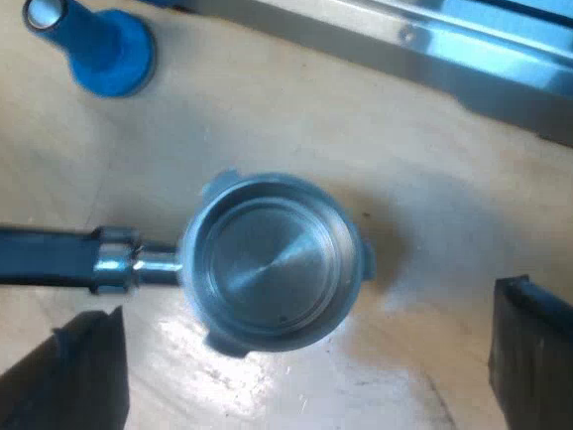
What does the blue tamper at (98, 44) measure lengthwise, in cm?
7.2 cm.
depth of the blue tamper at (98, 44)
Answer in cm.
31.4 cm.
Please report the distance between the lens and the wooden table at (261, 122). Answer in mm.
330 mm.
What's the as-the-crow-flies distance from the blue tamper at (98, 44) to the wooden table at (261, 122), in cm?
9.2 cm.
